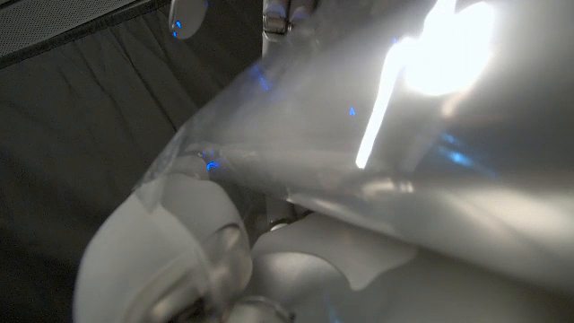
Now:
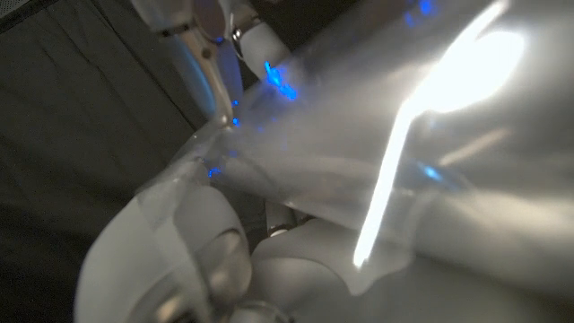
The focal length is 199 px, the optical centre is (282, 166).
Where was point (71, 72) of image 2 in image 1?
[85, 98]
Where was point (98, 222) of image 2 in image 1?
[82, 248]
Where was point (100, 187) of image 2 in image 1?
[91, 211]
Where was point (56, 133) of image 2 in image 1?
[59, 153]
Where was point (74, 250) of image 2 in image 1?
[50, 279]
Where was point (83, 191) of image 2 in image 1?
[73, 214]
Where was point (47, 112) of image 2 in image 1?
[54, 133]
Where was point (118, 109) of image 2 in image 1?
[124, 134]
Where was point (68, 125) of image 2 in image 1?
[72, 146]
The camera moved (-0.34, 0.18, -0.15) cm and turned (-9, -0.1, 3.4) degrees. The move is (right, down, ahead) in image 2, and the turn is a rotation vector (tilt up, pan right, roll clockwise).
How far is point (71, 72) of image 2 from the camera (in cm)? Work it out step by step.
In image 1: (85, 98)
Lens distortion: small, but non-square pixels can throw off triangulation
Depth by eye ≈ 51.6 cm
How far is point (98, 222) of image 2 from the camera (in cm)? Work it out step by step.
In image 1: (82, 248)
Lens distortion: small, but non-square pixels can throw off triangulation
Depth by eye ≈ 48.1 cm
